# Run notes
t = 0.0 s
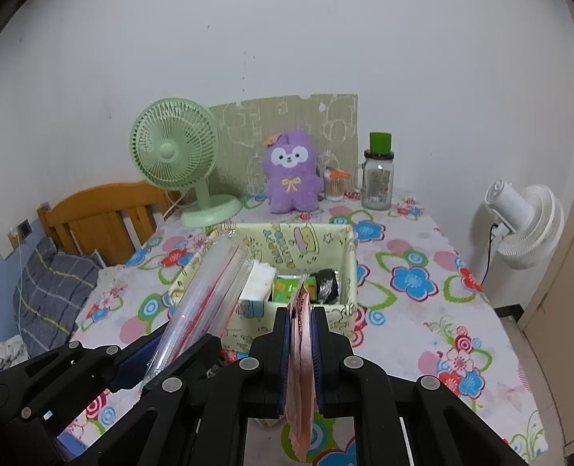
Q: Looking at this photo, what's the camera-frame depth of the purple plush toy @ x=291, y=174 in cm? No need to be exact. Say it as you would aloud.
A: fifty-seven centimetres
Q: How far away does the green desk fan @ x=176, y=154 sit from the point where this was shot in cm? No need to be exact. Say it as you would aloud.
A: forty-six centimetres
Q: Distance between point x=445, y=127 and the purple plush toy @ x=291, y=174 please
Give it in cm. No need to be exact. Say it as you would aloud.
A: forty-eight centimetres
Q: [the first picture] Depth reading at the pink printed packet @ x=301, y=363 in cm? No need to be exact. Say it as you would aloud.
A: ten centimetres
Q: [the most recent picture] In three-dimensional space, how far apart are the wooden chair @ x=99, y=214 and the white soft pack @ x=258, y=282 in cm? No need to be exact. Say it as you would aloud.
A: eighty-seven centimetres
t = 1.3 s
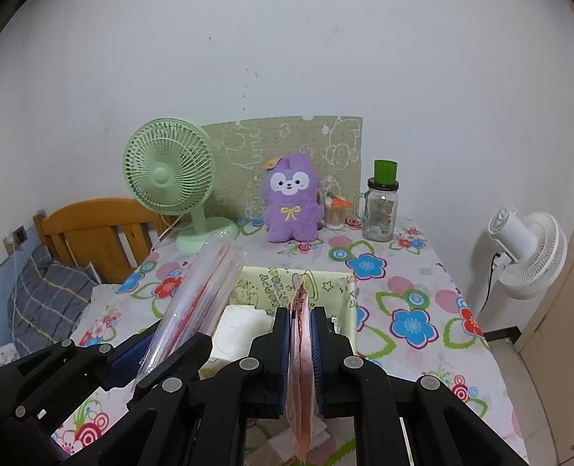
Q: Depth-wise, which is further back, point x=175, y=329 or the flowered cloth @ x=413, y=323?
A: the flowered cloth @ x=413, y=323
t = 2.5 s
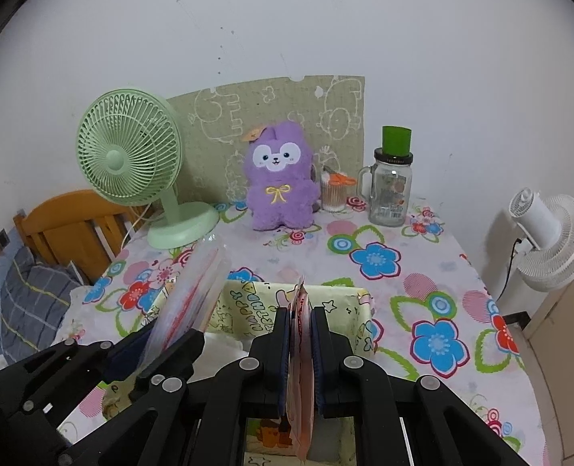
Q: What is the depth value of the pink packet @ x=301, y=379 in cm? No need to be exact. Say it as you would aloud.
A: ten centimetres
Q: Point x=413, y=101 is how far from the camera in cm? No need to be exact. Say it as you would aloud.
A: forty-three centimetres
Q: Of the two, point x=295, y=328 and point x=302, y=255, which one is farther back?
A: point x=302, y=255
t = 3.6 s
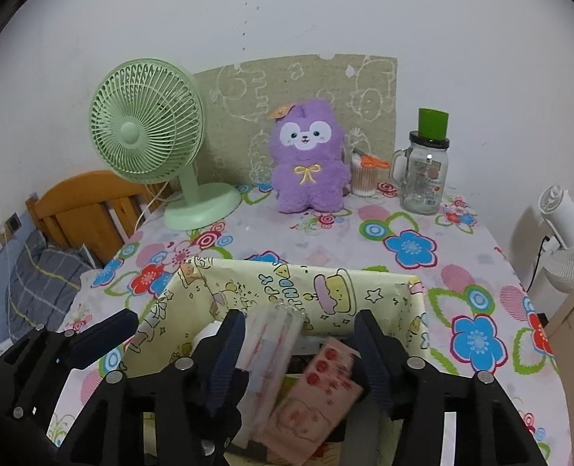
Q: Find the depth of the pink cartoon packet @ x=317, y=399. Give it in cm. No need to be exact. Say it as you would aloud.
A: thirteen centimetres
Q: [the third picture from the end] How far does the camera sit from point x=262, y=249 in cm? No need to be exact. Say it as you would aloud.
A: fifty-six centimetres
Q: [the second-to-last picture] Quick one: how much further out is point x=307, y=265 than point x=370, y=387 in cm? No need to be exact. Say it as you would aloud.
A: thirty-two centimetres
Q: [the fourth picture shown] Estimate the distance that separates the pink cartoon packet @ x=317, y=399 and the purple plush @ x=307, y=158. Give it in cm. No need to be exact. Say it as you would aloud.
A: thirty-five centimetres
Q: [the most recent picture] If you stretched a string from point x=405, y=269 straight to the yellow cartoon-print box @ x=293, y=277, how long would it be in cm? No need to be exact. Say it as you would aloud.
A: nineteen centimetres
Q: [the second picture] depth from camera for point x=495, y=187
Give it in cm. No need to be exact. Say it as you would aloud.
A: fifty-seven centimetres
